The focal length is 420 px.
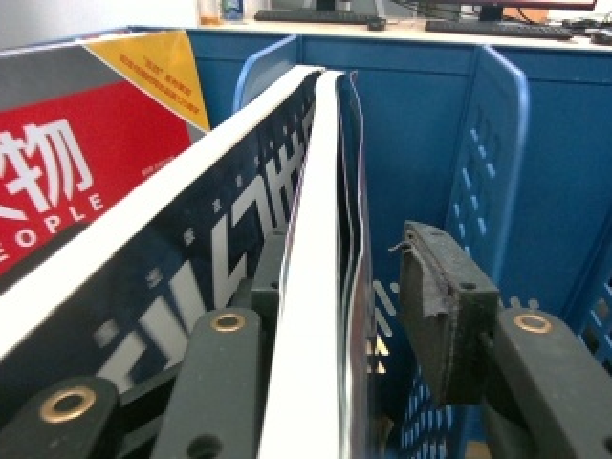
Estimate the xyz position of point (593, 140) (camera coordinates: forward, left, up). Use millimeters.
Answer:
(187, -133, 41)

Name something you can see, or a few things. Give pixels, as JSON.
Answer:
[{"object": "thin white-edged magazine", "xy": [310, 192]}]

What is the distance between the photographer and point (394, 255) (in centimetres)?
23.6

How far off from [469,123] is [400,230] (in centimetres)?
6.8

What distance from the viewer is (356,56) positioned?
0.189 metres

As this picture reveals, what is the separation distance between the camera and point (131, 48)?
0.572 ft

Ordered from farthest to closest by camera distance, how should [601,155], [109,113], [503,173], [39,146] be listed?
[601,155]
[109,113]
[39,146]
[503,173]

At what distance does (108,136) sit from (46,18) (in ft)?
5.041

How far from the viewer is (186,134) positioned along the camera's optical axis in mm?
204

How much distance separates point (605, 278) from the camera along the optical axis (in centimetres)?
20.3

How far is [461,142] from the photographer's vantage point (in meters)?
0.195

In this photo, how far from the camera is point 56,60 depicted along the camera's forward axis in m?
0.149

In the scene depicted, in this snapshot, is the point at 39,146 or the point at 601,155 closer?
the point at 39,146

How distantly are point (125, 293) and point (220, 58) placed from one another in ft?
0.544

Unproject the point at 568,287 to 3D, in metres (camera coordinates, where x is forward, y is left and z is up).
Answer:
(0.228, -0.148, -0.033)

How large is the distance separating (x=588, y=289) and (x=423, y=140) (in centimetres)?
12.2

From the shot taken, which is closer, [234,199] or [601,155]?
[234,199]

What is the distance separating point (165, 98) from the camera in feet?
0.627
